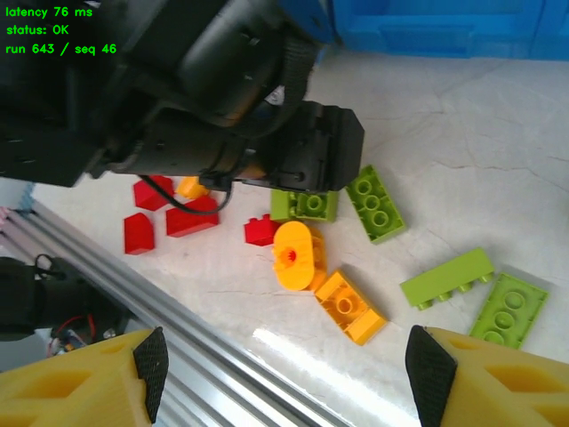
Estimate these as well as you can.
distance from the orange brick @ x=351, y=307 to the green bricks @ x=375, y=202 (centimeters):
9.1
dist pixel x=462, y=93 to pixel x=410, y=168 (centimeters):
7.8
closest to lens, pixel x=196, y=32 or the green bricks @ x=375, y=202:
pixel x=196, y=32
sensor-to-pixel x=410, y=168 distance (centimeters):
31.1
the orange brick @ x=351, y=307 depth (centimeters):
29.2
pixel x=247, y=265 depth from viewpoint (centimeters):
37.5
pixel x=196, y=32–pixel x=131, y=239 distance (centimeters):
36.4
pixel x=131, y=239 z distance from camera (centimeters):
43.9
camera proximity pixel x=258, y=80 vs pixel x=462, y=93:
pixel x=258, y=80
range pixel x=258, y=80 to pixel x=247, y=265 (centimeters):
26.0
